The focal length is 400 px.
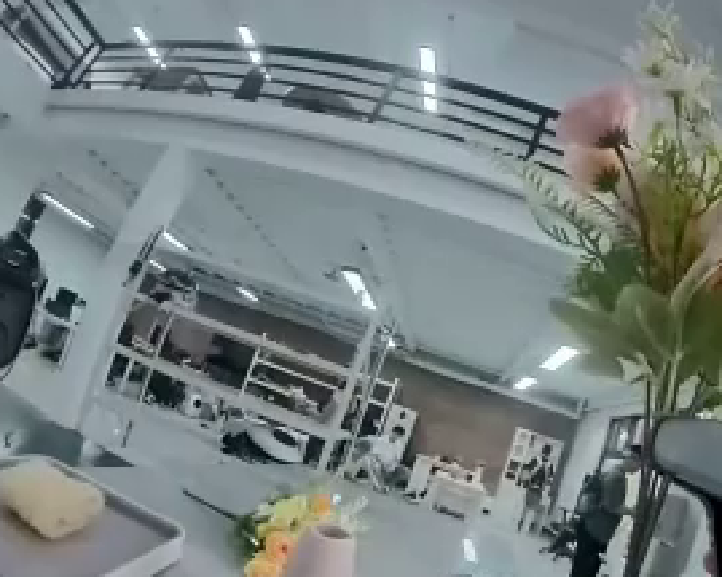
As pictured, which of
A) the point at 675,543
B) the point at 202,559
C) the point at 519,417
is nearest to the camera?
the point at 202,559

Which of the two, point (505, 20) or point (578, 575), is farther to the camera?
point (505, 20)

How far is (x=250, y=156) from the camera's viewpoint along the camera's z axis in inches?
120.53

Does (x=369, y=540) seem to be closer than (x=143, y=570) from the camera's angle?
No

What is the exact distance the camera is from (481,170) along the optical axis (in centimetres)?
256.9

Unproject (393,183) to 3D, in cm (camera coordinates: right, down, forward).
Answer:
(19.6, -69.1, 273.8)

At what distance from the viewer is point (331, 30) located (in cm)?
413.1

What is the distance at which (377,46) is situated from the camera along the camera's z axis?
4.01m

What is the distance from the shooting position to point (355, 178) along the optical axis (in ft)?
9.22

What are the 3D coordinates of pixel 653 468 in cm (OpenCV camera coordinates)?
(11.0, 6.6, 11.7)

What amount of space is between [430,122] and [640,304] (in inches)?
129.96

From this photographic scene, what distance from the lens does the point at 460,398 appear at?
5108mm

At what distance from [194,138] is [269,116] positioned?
662 mm

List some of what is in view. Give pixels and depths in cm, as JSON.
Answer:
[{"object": "small pink vase", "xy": [318, 567], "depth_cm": 24.0}]

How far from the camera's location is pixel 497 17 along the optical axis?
347.0 centimetres

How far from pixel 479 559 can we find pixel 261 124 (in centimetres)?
310.3

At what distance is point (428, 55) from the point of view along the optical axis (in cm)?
375.3

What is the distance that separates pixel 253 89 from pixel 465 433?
4.49 meters
